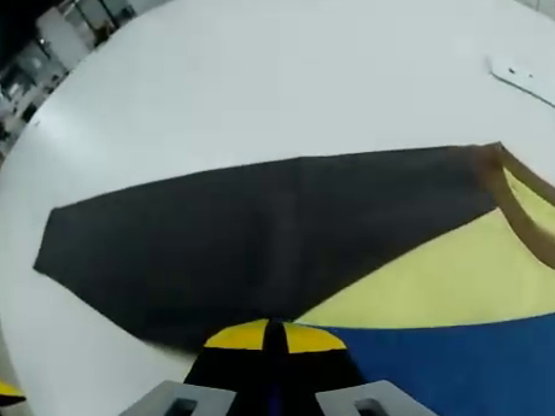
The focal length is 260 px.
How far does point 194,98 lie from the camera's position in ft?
0.82

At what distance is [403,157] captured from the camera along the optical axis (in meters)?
0.15

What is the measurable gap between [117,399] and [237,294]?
12.9 centimetres

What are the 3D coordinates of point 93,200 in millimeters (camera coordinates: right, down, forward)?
(-194, -8, 220)

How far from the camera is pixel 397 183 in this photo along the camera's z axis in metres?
0.14

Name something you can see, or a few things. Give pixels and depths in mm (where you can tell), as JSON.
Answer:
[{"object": "grey sleeve", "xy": [256, 240], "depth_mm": 149}, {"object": "thin white strip", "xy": [551, 101]}]

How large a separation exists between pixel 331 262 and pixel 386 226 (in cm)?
3.7

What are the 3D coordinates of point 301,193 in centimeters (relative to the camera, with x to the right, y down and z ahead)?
(1.4, -0.9, 15.6)

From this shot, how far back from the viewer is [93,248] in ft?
0.61

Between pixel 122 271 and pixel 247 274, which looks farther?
pixel 122 271

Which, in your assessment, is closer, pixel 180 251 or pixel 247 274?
pixel 247 274

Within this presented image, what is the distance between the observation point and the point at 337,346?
7.9 centimetres

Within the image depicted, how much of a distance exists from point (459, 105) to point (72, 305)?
1.238 feet

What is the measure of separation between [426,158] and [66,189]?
0.39 metres

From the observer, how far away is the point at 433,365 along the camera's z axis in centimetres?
8.9

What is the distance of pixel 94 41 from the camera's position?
360.1cm

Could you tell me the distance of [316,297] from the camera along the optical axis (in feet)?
0.41

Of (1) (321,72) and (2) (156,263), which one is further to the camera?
(1) (321,72)
